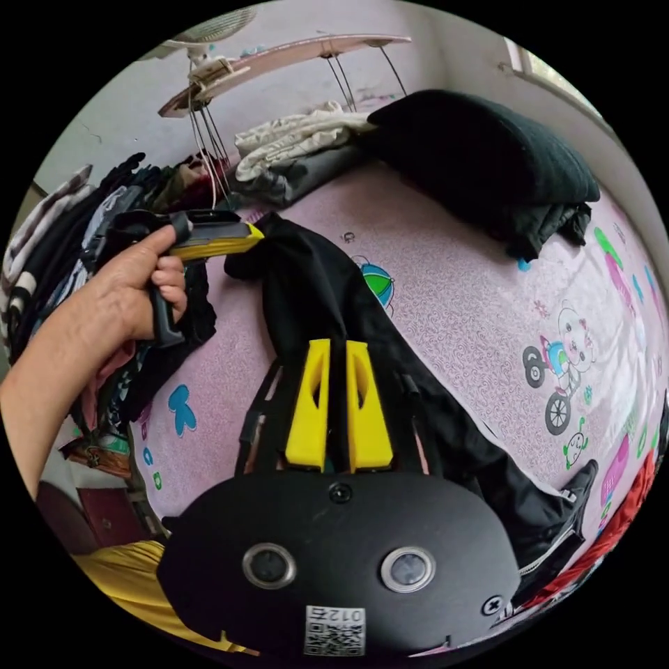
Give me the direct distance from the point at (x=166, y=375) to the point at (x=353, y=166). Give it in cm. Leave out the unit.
47.0
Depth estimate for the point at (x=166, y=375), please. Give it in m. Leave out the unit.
0.230
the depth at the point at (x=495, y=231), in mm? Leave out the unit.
165
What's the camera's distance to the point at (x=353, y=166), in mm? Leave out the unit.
266
